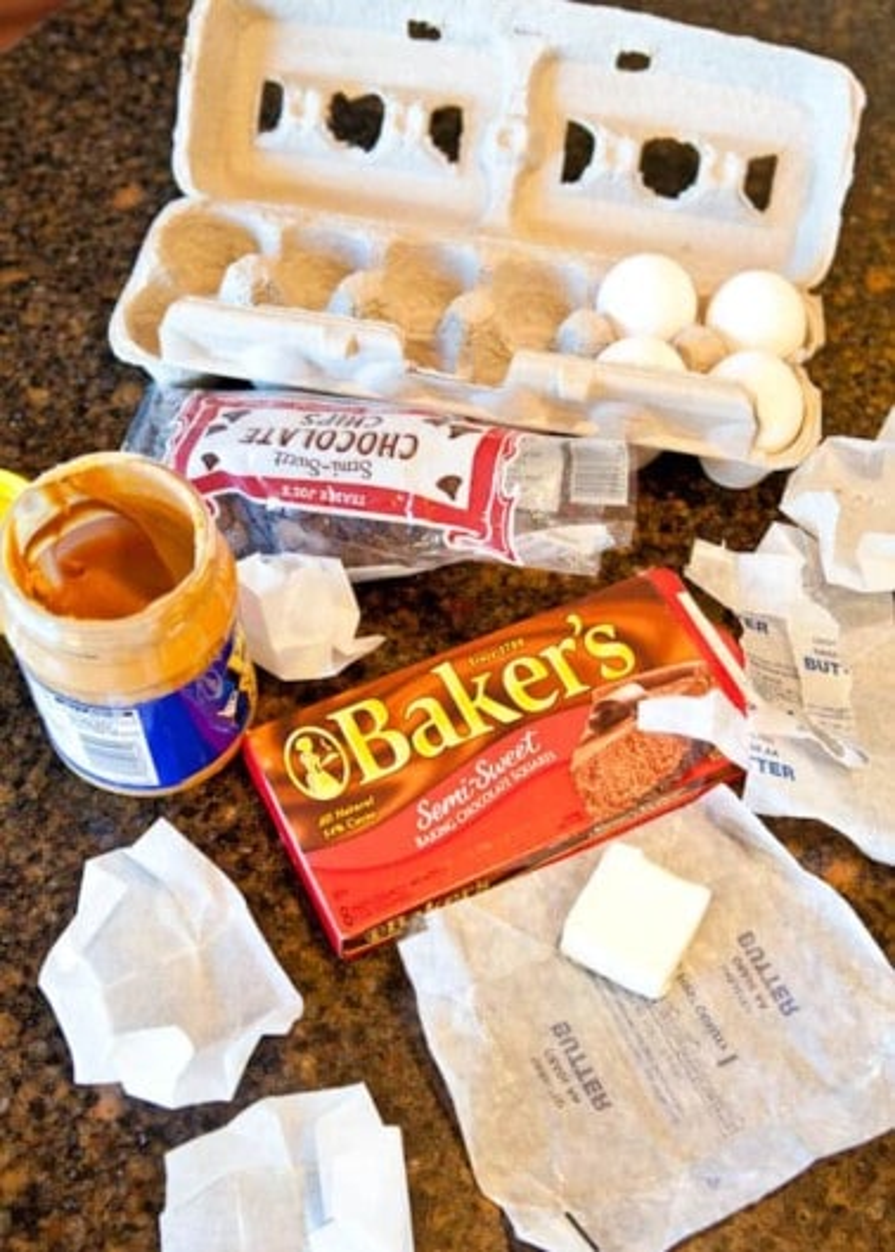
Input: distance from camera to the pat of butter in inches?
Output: 32.5 inches
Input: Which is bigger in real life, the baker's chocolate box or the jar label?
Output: the baker's chocolate box
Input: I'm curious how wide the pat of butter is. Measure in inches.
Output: 1.8 inches
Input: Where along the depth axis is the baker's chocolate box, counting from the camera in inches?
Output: 34.0 inches
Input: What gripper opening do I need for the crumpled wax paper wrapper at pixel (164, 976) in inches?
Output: 3.2 inches
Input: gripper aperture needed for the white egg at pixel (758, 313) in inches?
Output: 1.6 inches
